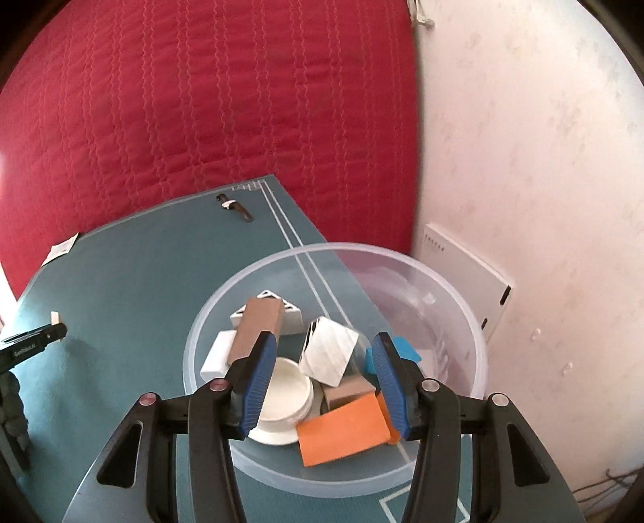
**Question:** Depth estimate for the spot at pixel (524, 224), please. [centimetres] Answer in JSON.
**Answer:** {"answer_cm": 45.1}

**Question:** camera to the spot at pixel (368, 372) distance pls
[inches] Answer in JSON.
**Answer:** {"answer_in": 6.6}

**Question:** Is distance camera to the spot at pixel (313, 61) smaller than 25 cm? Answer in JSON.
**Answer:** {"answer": false}

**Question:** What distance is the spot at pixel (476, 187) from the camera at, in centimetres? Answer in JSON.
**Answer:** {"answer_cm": 57.5}

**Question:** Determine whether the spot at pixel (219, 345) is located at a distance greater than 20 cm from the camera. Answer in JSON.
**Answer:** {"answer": false}

